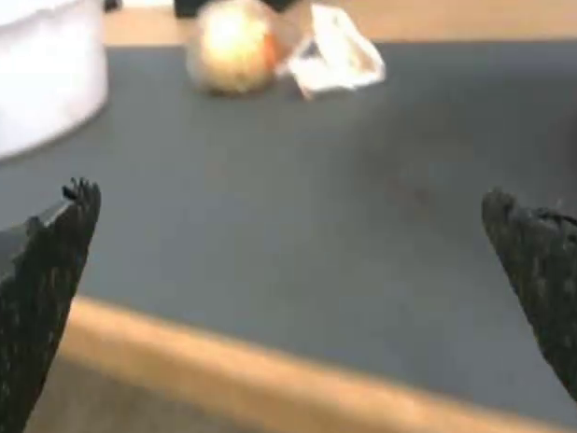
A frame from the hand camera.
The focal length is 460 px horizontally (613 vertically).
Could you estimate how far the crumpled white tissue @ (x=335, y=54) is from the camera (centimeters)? It's about 41.9 cm away.
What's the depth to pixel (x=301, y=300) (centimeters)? Maybe 23.6 cm.
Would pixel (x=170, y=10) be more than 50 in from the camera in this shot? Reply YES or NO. NO
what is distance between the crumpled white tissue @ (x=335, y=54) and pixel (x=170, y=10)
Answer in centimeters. 54.8 cm or so.
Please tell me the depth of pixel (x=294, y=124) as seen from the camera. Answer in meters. I'd estimate 0.386 m.
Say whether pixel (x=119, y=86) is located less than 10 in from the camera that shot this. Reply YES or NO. NO
